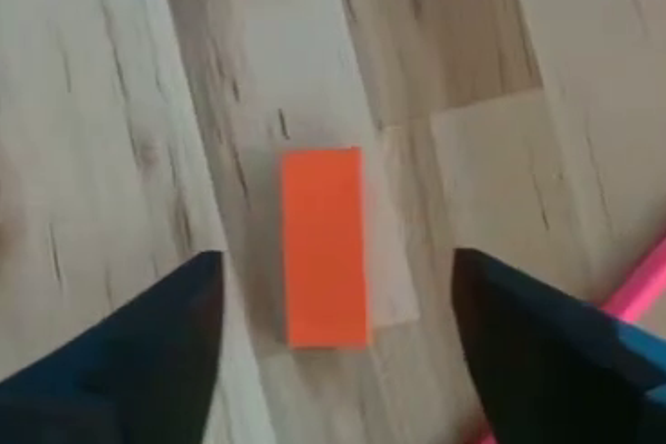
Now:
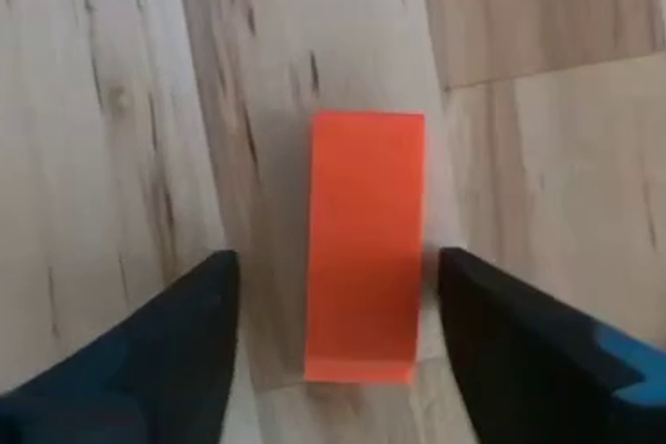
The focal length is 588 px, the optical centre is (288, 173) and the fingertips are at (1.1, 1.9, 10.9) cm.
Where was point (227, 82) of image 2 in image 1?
[222, 135]
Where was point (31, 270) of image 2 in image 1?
[94, 278]
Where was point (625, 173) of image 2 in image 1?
[520, 176]
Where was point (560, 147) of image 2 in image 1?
[468, 162]
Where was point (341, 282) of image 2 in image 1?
[309, 273]
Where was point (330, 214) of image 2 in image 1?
[298, 224]
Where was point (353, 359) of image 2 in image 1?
[324, 330]
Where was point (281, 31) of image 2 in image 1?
[257, 97]
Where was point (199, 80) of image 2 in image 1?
[203, 136]
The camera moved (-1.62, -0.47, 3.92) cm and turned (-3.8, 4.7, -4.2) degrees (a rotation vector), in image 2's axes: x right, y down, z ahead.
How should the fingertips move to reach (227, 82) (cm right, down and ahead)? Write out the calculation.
Same point in image 1: (222, 135)
Lens distortion: small
Corrected for the turn = (222, 135) rotated by (3.8, -4.7, 4.2) degrees = (176, 88)
Parallax in x = 176 − 227 = -51 px
Pixels from centre = 176 − 288 = -112 px
Depth = (focal length × move right − pixels from centre × move ahead) / parallax = (588 × (-1.62) − (-112) × 3.92) / (-51) = (-952.56 − (-439.04)) / (-51) = -513.52 / (-51) = 10.1 cm
Right of the camera = (x − centre x) × depth / focal length = (227 − 288) × 10.1 / 588 = -1.0 cm
Down from the camera = (y − centre y) × depth / focal length = (82 − 173) × 10.1 / 588 = -1.6 cm
From the fingertips = (right, down, depth) − fingertips = (-1.0, -1.6, 10.1) − (1.1, 1.9, 10.9) = (-2.1, -3.5, -0.8) cm
Between the fingers? no
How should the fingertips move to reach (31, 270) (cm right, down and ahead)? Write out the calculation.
Same point in image 1: (94, 278)
Lens distortion: small
Corrected for the turn = (94, 278) rotated by (3.8, -4.7, 4.2) degrees = (35, 224)
Parallax in y = 224 − 270 = -46 px
Pixels from centre = 224 − 173 = 51 px
Depth = (focal length × move down − pixels from centre × move ahead) / parallax = (588 × (-0.47) − 51 × 3.92) / (-46) = (-276.36 − 199.92) / (-46) = -476.28 / (-46) = 10.4 cm
Right of the camera = (x − centre x) × depth / focal length = (31 − 288) × 10.4 / 588 = -4.5 cm
Down from the camera = (y − centre y) × depth / focal length = (270 − 173) × 10.4 / 588 = 1.7 cm
From the fingertips = (right, down, depth) − fingertips = (-4.5, 1.7, 10.4) − (1.1, 1.9, 10.9) = (-5.6, -0.2, -0.5) cm
Between the fingers? no
